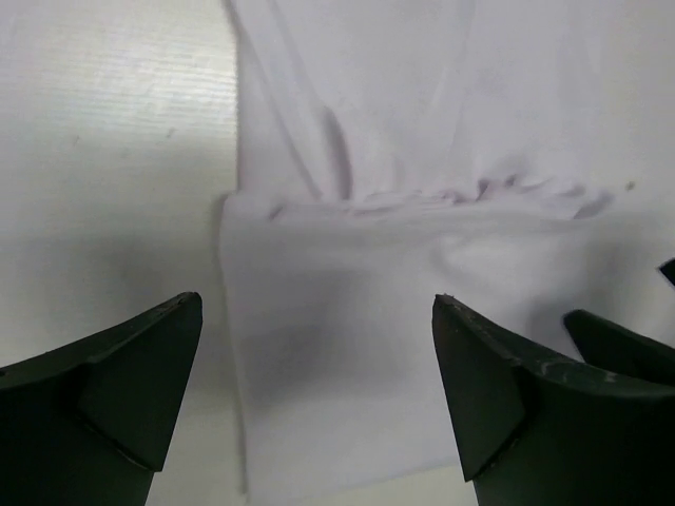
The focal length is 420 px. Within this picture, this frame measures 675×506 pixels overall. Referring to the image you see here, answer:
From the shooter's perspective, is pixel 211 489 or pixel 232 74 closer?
pixel 232 74

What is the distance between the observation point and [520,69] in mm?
225

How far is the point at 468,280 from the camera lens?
0.25m

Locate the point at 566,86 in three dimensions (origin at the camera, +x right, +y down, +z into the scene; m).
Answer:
(0.137, -0.099, 0.237)

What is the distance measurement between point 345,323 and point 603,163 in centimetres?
19.4

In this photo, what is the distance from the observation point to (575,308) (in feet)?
0.94

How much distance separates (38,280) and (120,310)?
0.04 m

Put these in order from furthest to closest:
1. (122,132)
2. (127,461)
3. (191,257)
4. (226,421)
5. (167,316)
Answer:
(226,421)
(191,257)
(122,132)
(167,316)
(127,461)

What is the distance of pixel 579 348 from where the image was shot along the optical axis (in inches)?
8.04

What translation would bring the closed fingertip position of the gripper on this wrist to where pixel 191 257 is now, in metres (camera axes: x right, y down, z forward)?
(-0.060, -0.016, 0.047)

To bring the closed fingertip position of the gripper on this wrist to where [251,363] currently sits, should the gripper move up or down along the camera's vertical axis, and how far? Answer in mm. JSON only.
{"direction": "down", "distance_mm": 40}

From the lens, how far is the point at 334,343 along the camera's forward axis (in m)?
0.23

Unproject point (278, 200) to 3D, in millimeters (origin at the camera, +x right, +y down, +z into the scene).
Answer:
(-25, -27, 202)

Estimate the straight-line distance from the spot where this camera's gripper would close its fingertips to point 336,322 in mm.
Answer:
83

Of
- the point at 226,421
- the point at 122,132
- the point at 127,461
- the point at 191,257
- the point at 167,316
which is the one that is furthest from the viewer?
the point at 226,421

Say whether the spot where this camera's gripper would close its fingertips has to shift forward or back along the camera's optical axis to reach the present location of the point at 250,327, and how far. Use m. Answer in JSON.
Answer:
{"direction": "forward", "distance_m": 0.065}

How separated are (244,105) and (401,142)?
8.1 centimetres

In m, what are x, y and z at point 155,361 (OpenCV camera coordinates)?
(-0.048, 0.029, 0.113)

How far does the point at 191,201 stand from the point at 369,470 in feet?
0.66

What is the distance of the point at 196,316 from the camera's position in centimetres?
14.8

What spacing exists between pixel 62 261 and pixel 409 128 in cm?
17.6

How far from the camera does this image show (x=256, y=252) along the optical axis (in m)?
0.20

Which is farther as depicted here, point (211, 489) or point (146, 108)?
point (211, 489)

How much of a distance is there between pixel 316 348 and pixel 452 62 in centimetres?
16.8

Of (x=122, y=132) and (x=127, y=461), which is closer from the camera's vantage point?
(x=127, y=461)

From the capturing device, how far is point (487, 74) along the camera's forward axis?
220mm

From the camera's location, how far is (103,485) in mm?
89
